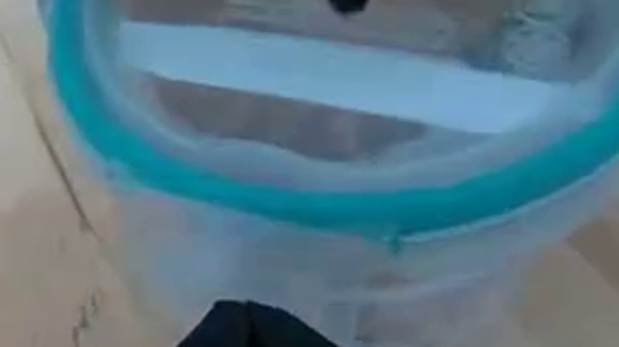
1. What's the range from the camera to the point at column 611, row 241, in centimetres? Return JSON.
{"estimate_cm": 19.8}
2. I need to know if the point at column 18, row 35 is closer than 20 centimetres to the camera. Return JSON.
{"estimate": false}
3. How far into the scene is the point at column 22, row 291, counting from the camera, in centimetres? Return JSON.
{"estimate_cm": 19.9}
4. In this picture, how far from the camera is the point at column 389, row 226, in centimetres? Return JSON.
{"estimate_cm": 11.1}
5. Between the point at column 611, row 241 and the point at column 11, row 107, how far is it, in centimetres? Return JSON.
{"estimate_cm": 19.6}
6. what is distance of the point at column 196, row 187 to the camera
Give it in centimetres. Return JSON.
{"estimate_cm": 11.4}
